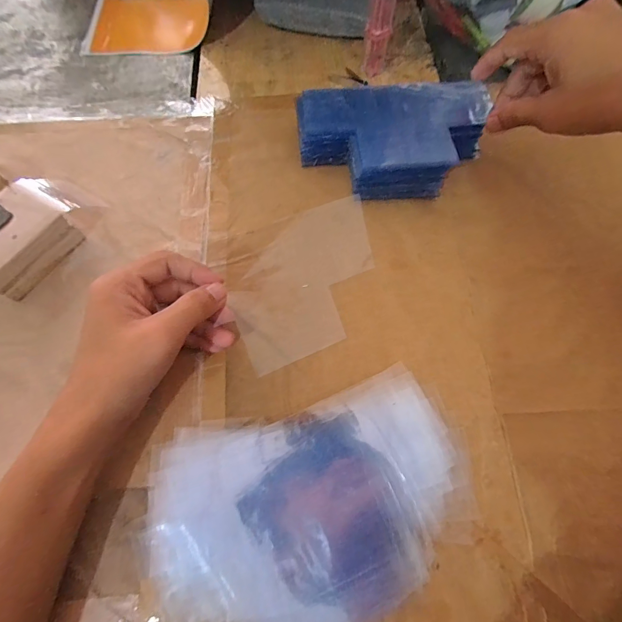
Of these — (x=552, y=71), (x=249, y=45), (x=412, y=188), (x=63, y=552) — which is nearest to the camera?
(x=63, y=552)

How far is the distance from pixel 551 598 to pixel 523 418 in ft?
0.378

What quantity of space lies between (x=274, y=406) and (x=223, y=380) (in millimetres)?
46

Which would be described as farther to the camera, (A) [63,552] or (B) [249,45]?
(B) [249,45]

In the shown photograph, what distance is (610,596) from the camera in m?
0.232

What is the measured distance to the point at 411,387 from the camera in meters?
0.266

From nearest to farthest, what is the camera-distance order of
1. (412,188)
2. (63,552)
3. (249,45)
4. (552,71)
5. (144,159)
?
1. (63,552)
2. (552,71)
3. (412,188)
4. (144,159)
5. (249,45)

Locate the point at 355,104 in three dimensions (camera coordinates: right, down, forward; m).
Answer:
(0.043, -0.199, 0.329)

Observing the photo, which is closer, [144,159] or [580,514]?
[580,514]

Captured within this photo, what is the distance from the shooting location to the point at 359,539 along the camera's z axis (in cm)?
22.8

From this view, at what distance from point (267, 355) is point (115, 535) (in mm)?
158

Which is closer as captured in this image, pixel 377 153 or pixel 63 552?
pixel 63 552

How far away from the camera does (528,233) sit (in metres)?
0.320

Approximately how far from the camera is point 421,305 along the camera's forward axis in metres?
0.293

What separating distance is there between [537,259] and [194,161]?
0.346 meters

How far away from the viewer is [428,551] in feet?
0.762

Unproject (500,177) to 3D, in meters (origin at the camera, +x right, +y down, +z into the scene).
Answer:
(0.189, -0.133, 0.340)

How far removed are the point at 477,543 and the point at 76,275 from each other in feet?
1.254

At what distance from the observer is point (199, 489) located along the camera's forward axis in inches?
9.18

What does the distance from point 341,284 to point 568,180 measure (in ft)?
0.845

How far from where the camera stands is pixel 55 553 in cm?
20.6

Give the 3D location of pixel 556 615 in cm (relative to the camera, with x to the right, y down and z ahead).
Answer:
(16.3, 20.2, 22.7)

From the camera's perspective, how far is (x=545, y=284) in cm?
30.2
